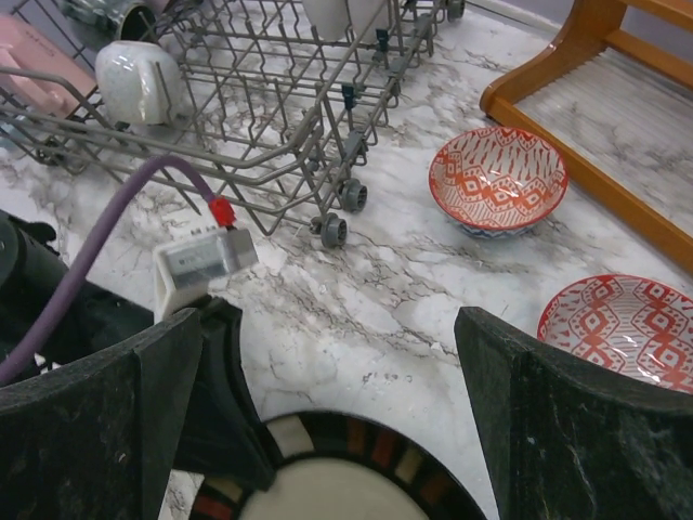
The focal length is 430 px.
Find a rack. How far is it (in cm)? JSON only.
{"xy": [287, 105], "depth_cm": 57.6}
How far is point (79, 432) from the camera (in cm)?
7.9
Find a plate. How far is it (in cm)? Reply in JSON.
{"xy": [344, 466], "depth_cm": 27.7}
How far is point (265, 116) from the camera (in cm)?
57.3
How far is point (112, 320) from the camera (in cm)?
26.7
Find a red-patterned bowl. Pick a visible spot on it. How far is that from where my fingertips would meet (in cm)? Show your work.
Where the fingertips would meet: pixel (328, 314), depth ≈ 14.9 cm
Red-patterned bowl: pixel (496, 178), depth ≈ 42.7 cm
Forward = object depth − fingertip depth = 42.7 − 14.9 = 27.8 cm
Right of the fingertips ≈ 15.5 cm
Down from the fingertips ≈ -10.2 cm
Straight-line distance = √(forward² + right² + down²) = √(27.8² + 15.5² + (-10.2)²) = 33.4 cm
